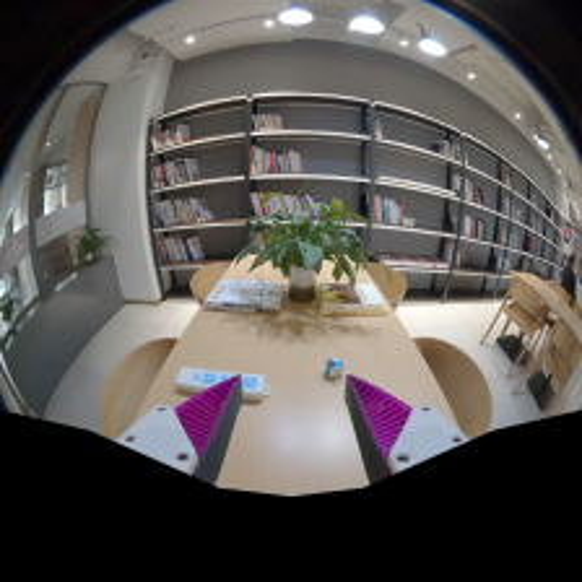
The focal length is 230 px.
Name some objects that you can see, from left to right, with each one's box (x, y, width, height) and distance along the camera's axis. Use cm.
1. wooden chair: [99, 338, 78, 101]; 43.0 cm
2. white power strip: [177, 366, 93, 34]; 42.5 cm
3. wooden chair: [190, 262, 41, 39]; 105.8 cm
4. book: [203, 278, 83, 34]; 77.6 cm
5. green potted plant: [236, 200, 141, 101]; 60.2 cm
6. book: [317, 283, 70, 31]; 75.0 cm
7. small blue toy: [325, 359, 18, 20]; 45.9 cm
8. wooden chair: [366, 262, 42, 47]; 110.0 cm

